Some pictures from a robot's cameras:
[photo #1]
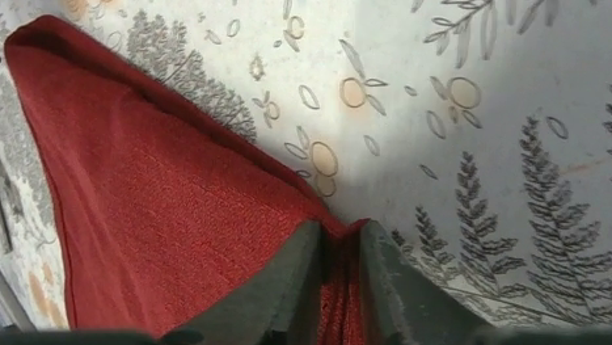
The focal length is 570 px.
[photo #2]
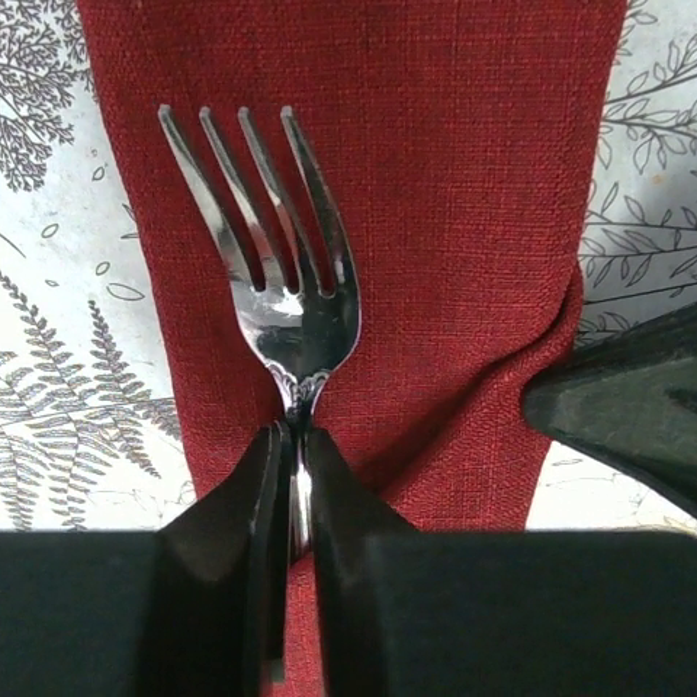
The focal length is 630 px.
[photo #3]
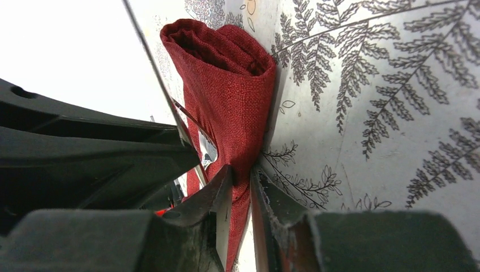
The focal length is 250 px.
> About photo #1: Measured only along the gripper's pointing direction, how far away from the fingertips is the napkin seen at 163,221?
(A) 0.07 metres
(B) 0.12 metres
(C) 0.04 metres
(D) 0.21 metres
C
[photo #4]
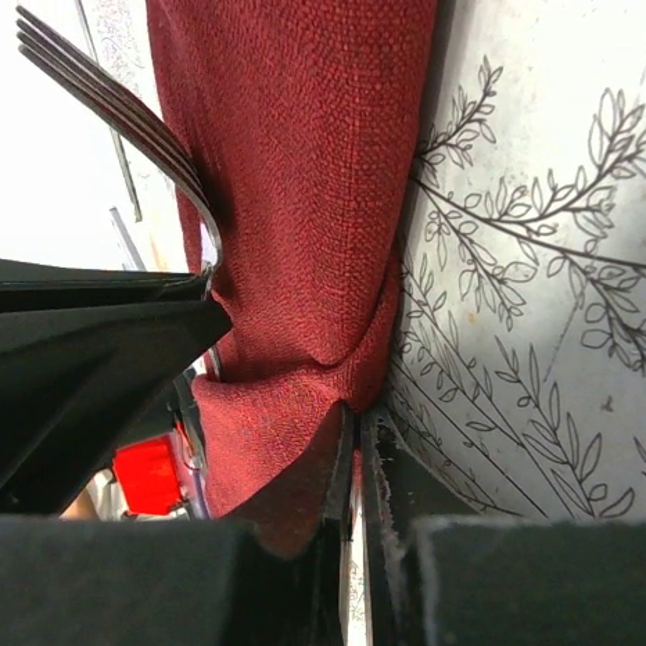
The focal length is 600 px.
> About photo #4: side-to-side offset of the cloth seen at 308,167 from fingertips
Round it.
0.01 metres to the left
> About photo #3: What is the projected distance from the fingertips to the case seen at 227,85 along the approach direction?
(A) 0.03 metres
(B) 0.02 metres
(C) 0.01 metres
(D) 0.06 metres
C
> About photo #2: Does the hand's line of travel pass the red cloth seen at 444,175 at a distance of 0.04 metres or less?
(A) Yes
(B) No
B
